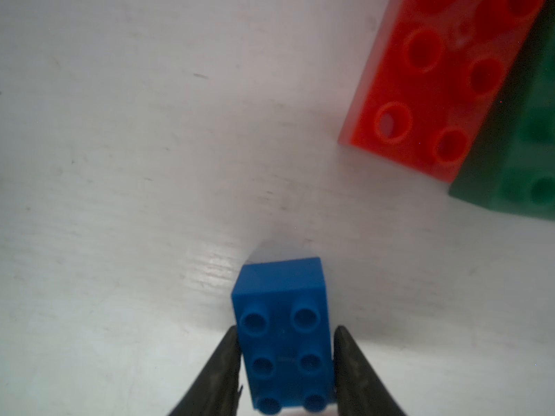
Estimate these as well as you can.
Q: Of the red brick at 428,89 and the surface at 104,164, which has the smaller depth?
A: red brick at 428,89
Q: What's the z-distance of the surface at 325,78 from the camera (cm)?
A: 7.6
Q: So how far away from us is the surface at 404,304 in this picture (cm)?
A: 9.7
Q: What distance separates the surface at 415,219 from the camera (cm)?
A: 8.7
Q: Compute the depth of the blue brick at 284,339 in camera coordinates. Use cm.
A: 7.9
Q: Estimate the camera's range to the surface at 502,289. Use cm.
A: 9.2
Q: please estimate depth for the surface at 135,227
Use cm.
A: 9.3
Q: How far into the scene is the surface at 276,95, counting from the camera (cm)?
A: 7.8
